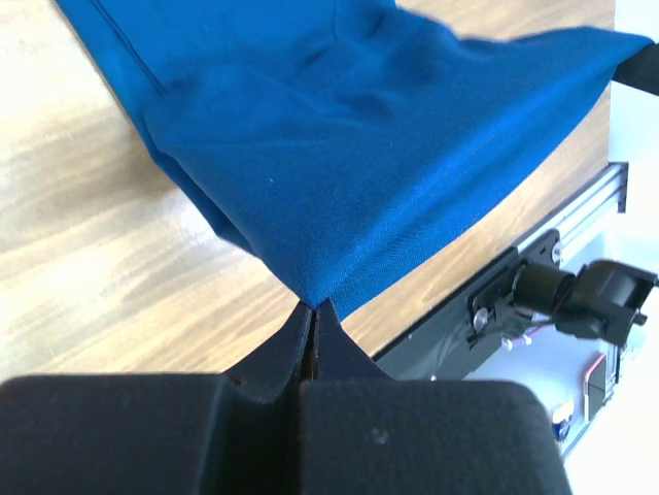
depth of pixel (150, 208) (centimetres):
25.3
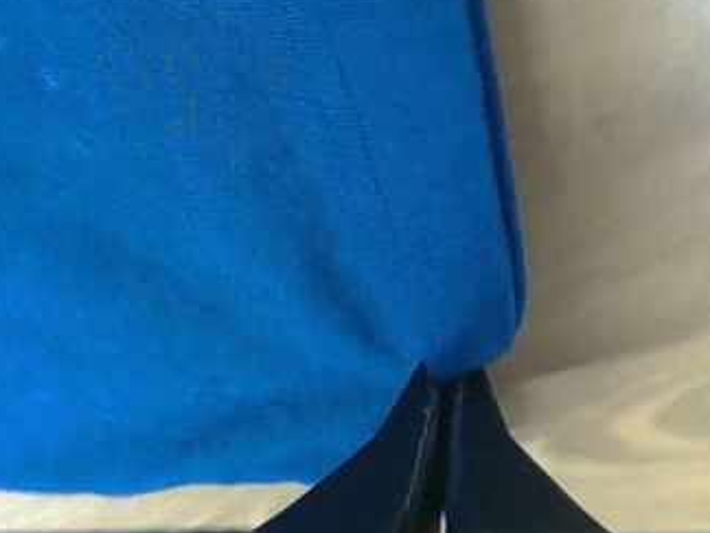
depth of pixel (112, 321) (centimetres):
15.7
